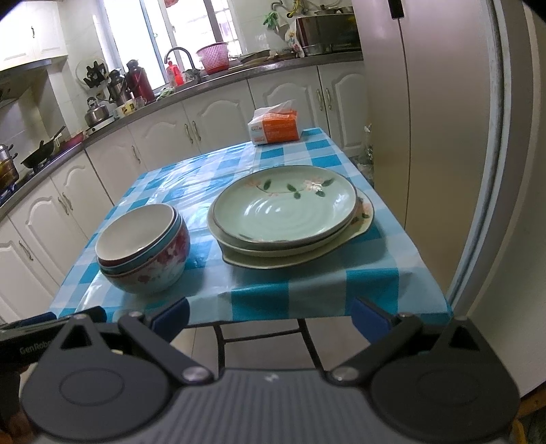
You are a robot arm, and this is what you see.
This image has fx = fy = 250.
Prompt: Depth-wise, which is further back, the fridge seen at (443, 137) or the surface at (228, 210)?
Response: The fridge seen at (443, 137), it's more distant.

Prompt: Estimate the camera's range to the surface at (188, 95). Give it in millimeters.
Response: Somewhere near 1193 millimeters.

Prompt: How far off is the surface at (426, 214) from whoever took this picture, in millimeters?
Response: Looks like 735 millimeters.

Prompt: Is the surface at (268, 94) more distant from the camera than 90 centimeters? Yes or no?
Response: Yes.

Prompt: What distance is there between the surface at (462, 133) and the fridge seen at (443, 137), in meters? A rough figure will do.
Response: Straight line: 0.08 meters.

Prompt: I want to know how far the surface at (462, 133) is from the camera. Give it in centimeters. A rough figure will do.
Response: It's roughly 44 centimeters from the lens.

